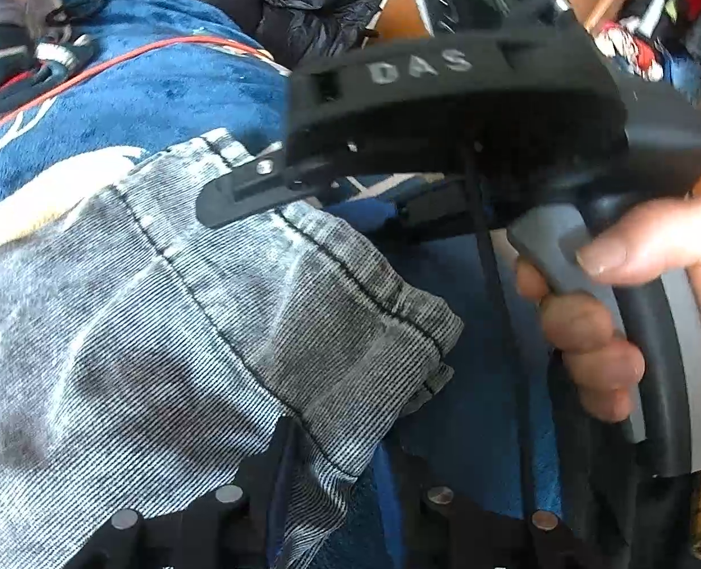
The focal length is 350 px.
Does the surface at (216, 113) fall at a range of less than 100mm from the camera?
No.
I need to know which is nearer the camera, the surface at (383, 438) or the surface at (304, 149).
The surface at (304, 149).
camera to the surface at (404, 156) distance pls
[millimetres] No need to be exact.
85mm.
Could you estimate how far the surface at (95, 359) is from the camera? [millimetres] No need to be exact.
89mm.
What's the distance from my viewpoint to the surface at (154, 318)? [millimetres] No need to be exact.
105mm.
